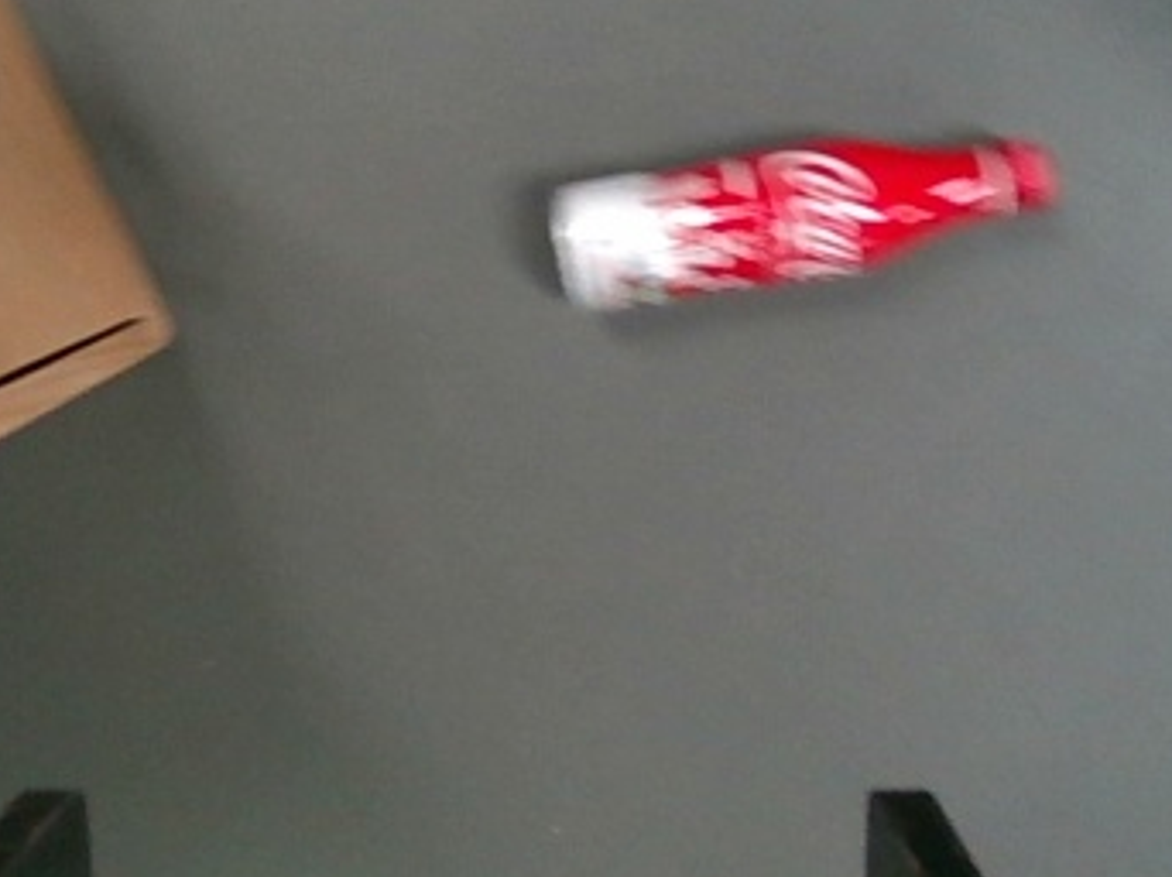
A gripper closing on the red bottle at pixel (810,207) needs an opening of about five centimetres.
Tip to tip, the red bottle at pixel (810,207) measures about twenty centimetres.
The image puts the red bottle at pixel (810,207) at a depth of fifty-two centimetres.
